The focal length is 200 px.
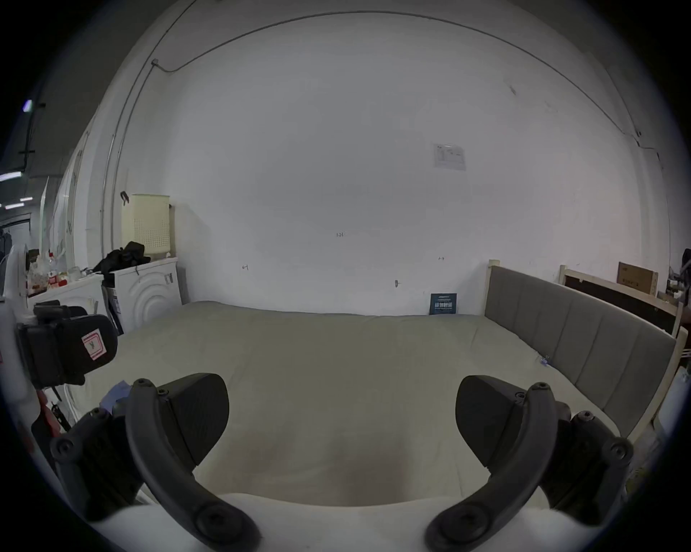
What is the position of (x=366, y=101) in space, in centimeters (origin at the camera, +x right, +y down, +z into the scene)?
(13.0, -111.1, 97.8)

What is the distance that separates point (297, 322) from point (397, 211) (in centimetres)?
82.6

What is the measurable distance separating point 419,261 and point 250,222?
107.7 centimetres

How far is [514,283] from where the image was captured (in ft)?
2.559

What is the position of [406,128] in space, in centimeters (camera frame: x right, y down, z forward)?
(37.4, -90.7, 99.9)

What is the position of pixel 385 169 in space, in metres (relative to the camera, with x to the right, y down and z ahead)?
(0.234, -0.620, 1.066)

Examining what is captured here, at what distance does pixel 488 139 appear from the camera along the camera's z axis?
3.096 ft

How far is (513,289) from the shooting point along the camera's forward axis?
79.0 centimetres

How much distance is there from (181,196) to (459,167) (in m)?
2.014

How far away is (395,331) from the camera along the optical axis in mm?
939

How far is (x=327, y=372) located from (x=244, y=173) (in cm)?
127.2

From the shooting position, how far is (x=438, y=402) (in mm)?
467

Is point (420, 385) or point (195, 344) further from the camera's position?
point (195, 344)

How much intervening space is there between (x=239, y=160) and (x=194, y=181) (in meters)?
0.443

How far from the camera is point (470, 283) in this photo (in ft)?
3.720

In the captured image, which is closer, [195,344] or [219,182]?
[195,344]

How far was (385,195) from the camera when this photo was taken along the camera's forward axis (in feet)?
3.593

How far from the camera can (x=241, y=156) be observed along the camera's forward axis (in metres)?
1.110

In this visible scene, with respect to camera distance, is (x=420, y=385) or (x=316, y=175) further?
(x=316, y=175)

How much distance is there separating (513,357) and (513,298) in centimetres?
34.2

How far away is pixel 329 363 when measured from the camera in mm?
682

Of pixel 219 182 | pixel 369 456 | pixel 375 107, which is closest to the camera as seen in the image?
pixel 369 456

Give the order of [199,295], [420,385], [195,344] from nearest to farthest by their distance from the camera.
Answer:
[420,385] < [195,344] < [199,295]
